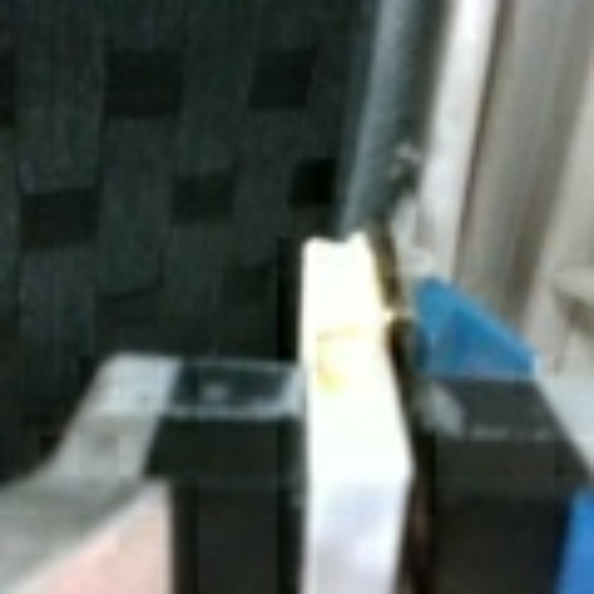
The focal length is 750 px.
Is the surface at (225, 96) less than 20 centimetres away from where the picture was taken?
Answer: No.
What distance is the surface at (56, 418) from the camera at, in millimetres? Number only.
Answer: 407
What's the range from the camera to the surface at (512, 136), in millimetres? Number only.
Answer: 229
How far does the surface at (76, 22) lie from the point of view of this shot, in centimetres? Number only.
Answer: 30.2
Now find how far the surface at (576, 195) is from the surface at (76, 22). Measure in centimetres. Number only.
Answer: 20.9
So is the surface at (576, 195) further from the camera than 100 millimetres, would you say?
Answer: Yes.
